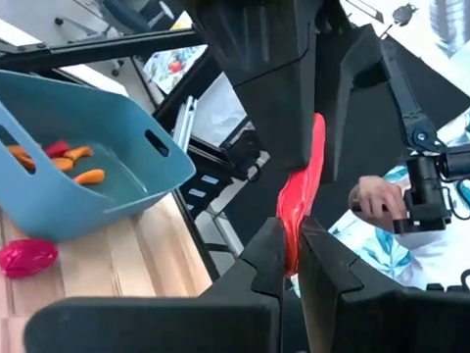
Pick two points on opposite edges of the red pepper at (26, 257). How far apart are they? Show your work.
Real size ≈ 2.7 cm
Endpoints: (26, 239), (26, 276)
Size in pixels = 276 - 239 = 37 px
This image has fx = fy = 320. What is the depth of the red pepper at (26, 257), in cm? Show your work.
Distance = focal length * real size / size in pixels = 320 * 2.7 / 37 = 23.4 cm
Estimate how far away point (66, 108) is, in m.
0.34
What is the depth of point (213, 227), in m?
2.25
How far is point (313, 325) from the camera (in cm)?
7.5
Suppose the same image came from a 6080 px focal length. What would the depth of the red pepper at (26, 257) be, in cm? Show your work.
Distance = focal length * real size / size in pixels = 6080 * 2.7 / 37 = 443.7 cm
